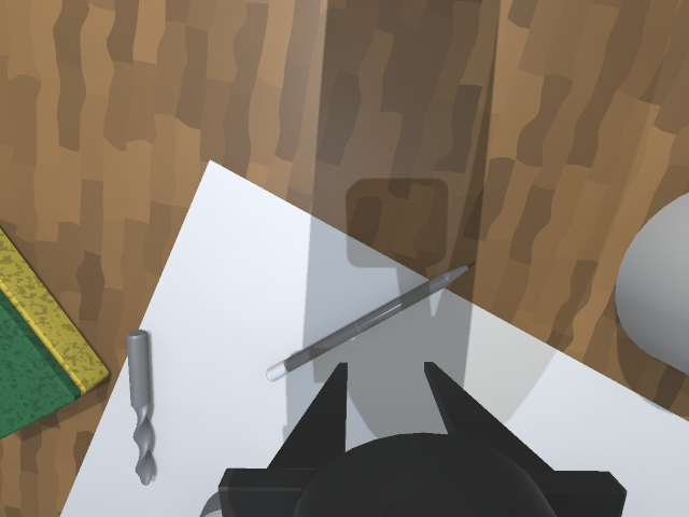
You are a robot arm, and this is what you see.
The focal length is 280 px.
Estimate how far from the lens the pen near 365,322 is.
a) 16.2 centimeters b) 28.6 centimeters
a) 16.2 centimeters
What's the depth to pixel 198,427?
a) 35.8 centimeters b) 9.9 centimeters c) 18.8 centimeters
c) 18.8 centimeters
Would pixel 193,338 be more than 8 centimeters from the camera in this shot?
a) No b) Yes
b) Yes
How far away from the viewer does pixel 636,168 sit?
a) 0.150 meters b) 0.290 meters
a) 0.150 meters
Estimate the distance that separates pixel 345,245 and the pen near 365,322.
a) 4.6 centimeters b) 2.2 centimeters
a) 4.6 centimeters
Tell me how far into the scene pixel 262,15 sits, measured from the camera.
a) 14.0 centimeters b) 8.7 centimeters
a) 14.0 centimeters
